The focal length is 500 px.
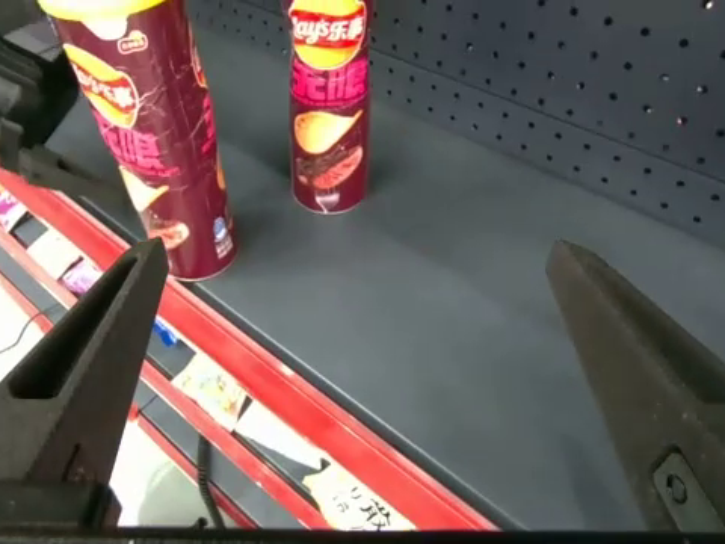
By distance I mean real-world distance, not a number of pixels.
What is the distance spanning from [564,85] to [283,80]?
289mm

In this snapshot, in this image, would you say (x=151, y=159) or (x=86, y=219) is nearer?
(x=151, y=159)

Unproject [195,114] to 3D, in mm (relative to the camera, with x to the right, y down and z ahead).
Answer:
(-89, -84, 258)

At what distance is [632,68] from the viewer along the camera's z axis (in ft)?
1.242

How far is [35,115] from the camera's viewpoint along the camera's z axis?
360 millimetres

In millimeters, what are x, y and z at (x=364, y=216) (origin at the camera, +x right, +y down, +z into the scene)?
(1, -46, 417)

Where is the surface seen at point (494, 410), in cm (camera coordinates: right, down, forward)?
(8.1, 8.6, 31.6)

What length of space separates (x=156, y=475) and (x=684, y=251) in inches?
45.30

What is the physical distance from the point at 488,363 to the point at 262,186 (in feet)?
0.797

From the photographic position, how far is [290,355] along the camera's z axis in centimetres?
33.1

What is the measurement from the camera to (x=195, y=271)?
34.7 centimetres

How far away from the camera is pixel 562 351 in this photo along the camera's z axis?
34.7 centimetres

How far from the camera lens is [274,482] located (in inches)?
27.37

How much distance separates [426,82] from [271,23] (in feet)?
0.683

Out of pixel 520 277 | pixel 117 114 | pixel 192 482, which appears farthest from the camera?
pixel 192 482

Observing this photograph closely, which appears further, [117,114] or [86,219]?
[86,219]

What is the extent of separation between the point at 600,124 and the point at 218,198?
310mm

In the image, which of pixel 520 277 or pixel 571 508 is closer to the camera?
pixel 571 508

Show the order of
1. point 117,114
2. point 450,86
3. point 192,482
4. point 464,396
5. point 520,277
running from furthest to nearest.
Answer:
point 192,482
point 450,86
point 520,277
point 464,396
point 117,114

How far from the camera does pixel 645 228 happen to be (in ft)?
1.411

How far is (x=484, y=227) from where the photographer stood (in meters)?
0.417

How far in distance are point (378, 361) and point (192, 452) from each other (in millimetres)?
919

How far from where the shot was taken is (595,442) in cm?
30.8
